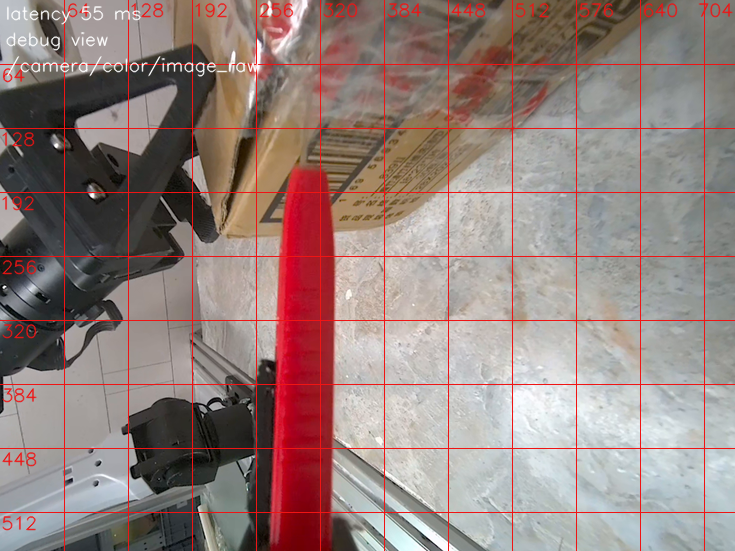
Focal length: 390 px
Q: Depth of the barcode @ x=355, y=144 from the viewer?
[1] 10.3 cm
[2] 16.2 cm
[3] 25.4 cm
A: 2
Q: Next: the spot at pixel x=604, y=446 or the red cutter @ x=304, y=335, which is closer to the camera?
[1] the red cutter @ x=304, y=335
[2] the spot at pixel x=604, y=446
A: 1
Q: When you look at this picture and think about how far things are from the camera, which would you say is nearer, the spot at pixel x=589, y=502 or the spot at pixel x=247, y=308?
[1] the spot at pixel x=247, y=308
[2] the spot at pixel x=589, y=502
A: 2
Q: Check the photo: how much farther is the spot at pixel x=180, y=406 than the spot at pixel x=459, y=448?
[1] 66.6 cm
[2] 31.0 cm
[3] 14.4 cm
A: 3
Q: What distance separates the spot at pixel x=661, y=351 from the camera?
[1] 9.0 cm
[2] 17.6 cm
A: 2
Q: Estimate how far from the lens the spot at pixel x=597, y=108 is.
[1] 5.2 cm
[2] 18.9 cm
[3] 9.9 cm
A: 2
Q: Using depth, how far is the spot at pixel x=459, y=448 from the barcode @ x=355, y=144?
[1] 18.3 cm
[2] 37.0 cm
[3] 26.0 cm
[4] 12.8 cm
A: 1
